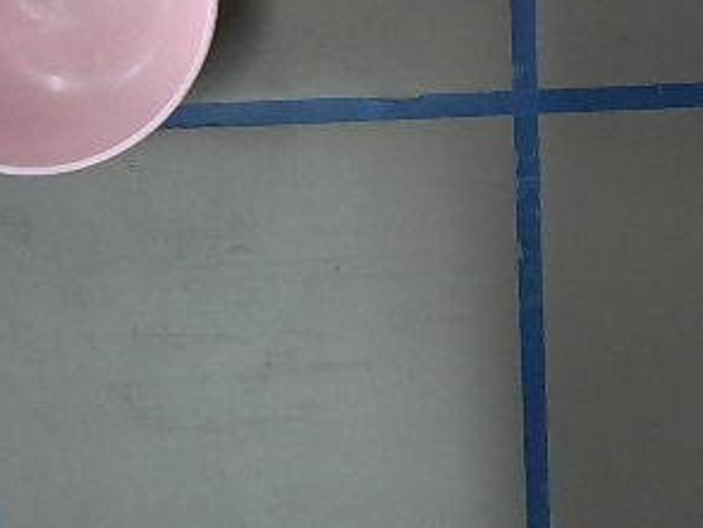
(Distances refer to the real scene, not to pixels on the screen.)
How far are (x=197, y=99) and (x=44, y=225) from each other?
8.2 centimetres

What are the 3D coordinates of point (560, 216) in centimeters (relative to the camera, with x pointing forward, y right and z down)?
(44.1, 8.4, -1.9)

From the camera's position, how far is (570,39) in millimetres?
428

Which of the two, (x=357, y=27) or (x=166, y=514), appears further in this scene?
(x=166, y=514)

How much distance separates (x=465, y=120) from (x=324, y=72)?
0.059 m

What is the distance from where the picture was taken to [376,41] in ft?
1.429

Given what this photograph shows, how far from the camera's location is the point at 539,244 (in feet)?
1.458

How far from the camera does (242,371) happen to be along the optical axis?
0.467 metres

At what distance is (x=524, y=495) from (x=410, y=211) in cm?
12.9

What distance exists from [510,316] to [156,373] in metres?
0.148

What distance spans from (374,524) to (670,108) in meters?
0.212

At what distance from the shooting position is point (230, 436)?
18.62 inches

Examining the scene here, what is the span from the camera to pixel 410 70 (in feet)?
1.432

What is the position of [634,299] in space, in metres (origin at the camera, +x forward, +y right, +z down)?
(0.445, 0.115, 0.015)

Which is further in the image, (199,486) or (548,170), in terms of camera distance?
(199,486)

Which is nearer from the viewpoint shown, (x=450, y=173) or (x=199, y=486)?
(x=450, y=173)

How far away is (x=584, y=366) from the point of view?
45.2 centimetres

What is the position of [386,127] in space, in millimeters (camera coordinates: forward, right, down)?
(442, 14, -55)

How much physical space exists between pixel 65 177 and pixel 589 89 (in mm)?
214

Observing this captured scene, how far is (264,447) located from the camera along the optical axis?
1.550 feet

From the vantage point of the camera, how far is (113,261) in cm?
46.4
